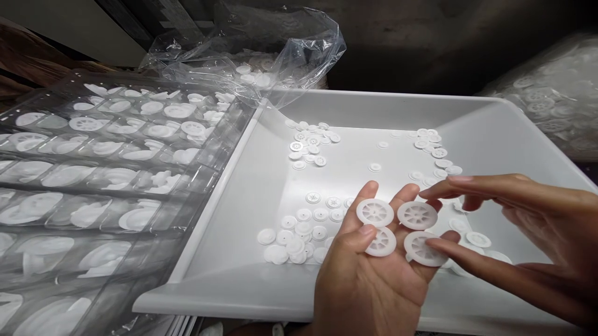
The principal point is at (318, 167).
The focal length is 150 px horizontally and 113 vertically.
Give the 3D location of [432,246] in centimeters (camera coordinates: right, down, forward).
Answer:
(7.4, 6.8, 9.7)

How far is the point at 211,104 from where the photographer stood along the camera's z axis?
258 millimetres

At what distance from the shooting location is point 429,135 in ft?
1.161

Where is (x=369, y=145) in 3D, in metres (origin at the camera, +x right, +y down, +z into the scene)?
(0.116, -0.067, 0.338)

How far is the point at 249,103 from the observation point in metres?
0.260

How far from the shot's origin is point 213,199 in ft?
0.618

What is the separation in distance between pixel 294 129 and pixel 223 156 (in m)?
0.184

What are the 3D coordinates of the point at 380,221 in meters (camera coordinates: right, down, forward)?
(0.048, 0.056, 0.116)

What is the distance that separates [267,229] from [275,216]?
26 mm

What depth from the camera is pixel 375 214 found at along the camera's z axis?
119 millimetres

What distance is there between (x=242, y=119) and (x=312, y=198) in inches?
8.71

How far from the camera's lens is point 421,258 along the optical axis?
10.5cm

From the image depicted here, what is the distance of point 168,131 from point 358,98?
32.9cm

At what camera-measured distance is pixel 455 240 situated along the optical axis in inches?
4.29

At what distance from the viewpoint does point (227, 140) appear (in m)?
0.234

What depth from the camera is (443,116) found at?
12.57 inches
